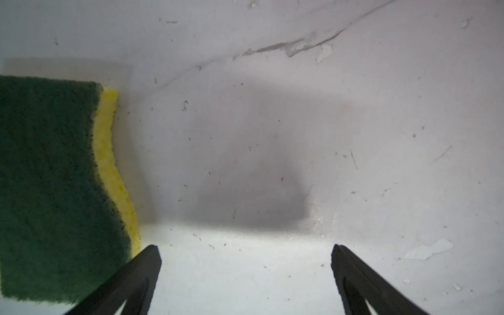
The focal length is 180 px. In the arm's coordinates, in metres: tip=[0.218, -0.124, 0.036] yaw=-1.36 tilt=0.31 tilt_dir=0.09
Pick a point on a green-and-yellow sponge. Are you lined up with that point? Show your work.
Green-and-yellow sponge: at (71, 235)
Going straight down, the gripper lands at: (246, 230)
Error right in the picture ≈ -0.091 m
Error up in the picture ≈ 0.012 m (measured in the arm's xy plane; from this camera angle, the point appears below the landing spot)
Picture right, in the arm's axes = (cos(yaw), sin(yaw)) = (cos(-1.36), sin(-1.36)) = (0.209, -0.978)
Picture up, in the arm's axes = (-sin(yaw), cos(yaw)) = (0.978, 0.209)
Move = error right * picture right + error up * picture up = -0.091 * (0.209, -0.978) + 0.012 * (0.978, 0.209) = (-0.007, 0.092) m
Target = tip + move = (0.218, -0.124) + (-0.007, 0.092) = (0.211, -0.032) m
Length of the move = sqrt((-0.007)^2 + 0.092^2) = 0.092 m
Lined up (within 0.02 m)? 0.092 >= 0.02, so no
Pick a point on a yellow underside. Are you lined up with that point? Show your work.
Yellow underside: at (109, 175)
Going straight down, the gripper lands at: (246, 230)
Error right in the picture ≈ -0.078 m
Error up in the picture ≈ 0.039 m
Picture right, in the arm's axes = (cos(yaw), sin(yaw)) = (cos(-1.36), sin(-1.36)) = (0.209, -0.978)
Picture up, in the arm's axes = (-sin(yaw), cos(yaw)) = (0.978, 0.209)
Move = error right * picture right + error up * picture up = -0.078 * (0.209, -0.978) + 0.039 * (0.978, 0.209) = (0.022, 0.084) m
Target = tip + move = (0.218, -0.124) + (0.022, 0.084) = (0.240, -0.040) m
Length of the move = sqrt(0.022^2 + 0.084^2) = 0.087 m
Lined up (within 0.02 m)? 0.087 >= 0.02, so no
